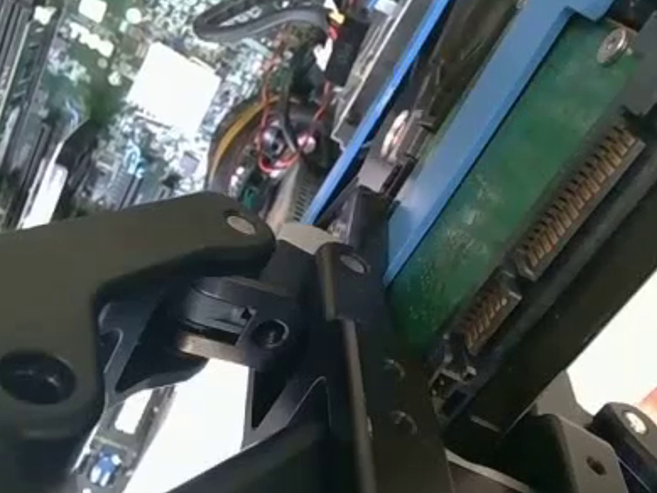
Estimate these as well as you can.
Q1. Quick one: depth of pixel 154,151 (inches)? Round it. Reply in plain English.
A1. 18 inches from the camera.

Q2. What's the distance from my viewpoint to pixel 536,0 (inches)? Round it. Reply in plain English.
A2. Pixel 536,0 sits about 5 inches away.

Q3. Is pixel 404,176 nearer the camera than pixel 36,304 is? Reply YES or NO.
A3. NO

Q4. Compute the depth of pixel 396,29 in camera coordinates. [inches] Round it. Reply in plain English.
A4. Maybe 11 inches.

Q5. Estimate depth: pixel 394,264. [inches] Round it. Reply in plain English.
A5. Close to 5 inches.

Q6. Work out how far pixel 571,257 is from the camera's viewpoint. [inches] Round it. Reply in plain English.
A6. 4 inches or so.

